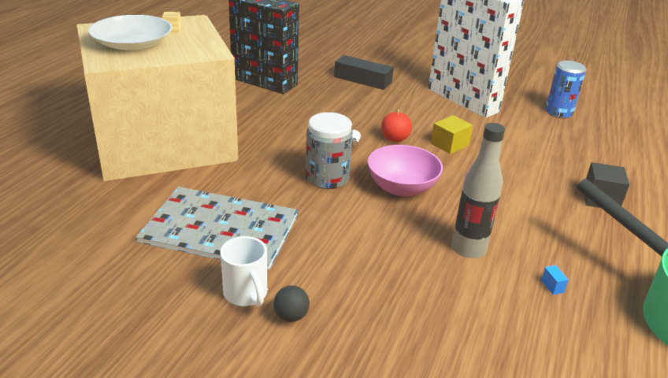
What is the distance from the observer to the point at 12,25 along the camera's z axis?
1820 mm

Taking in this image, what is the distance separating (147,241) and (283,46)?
2.057ft

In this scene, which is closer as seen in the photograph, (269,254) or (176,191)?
(269,254)

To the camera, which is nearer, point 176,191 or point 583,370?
point 583,370

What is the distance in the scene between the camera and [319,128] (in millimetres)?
1142

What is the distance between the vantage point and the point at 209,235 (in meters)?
1.053

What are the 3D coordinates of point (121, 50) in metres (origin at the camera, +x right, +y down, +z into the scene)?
(-0.389, -0.255, 1.163)

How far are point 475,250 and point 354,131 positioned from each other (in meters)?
0.419

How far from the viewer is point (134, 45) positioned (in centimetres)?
112.4

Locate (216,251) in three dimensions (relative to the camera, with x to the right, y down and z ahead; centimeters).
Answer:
(-19.0, 10.1, 102.0)

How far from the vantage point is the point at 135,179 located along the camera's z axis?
1198 millimetres

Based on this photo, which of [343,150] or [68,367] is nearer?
[68,367]

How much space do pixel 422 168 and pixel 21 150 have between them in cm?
79.7

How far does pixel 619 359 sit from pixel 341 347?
0.390 m

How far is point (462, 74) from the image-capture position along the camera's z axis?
1497mm

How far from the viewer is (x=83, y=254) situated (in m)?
1.013

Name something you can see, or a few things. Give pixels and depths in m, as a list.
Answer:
- bowl (130, 31): 1.223 m
- mug (244, 276): 0.904 m
- box (265, 42): 1.489 m
- bottle (480, 197): 0.988 m

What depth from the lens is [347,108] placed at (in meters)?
1.492
